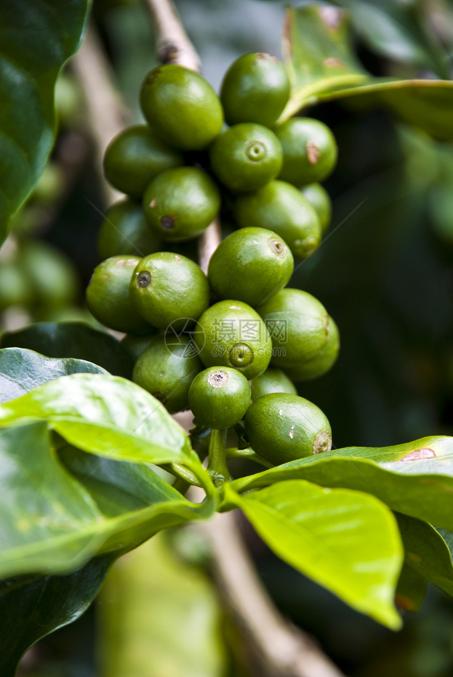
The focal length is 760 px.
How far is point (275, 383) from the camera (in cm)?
14.7
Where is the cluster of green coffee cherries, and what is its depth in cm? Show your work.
Position in the image: (246, 270)
Edge pixels: (198, 74), (256, 453)
Size in the image = √((256 − 198)² + (453 − 74)²) = 383 px
Physical size ≈ 7.7 cm
Depth = focal length × physical size ÷ size in the image = 760 × 7.7 ÷ 383 = 15.3 cm
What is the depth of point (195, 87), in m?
0.156
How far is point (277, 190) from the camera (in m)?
0.161
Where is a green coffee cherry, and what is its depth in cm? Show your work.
Position in the image: (286, 428)
Edge pixels: (244, 420), (331, 436)
Size in the image = √((331 − 244)² + (436 − 420)²) = 88 px
Physical size ≈ 1.6 cm
Depth = focal length × physical size ÷ size in the image = 760 × 1.6 ÷ 88 = 13.8 cm
